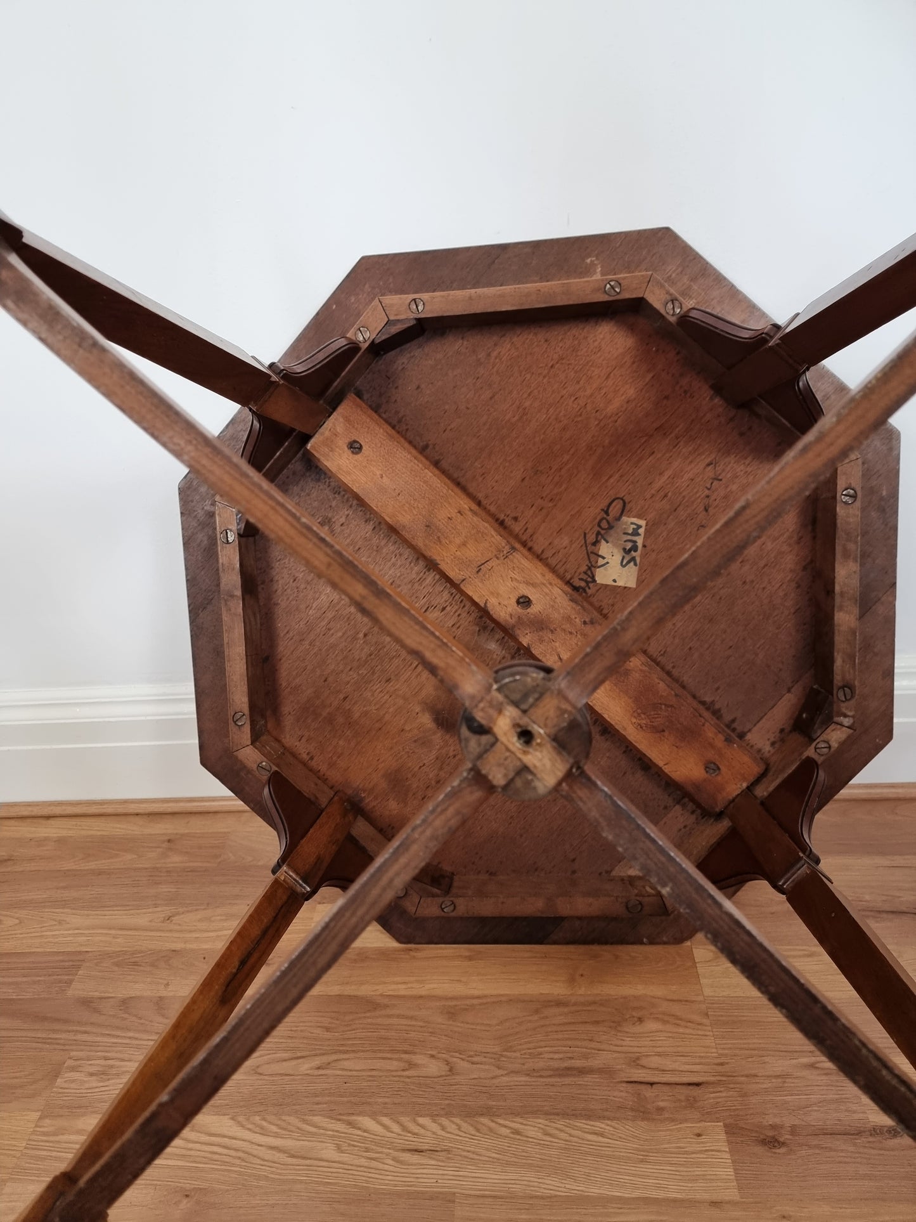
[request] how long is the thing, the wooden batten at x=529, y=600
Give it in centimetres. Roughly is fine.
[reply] 44
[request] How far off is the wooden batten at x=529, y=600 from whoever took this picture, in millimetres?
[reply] 959
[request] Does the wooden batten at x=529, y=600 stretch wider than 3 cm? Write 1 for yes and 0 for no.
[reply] 1
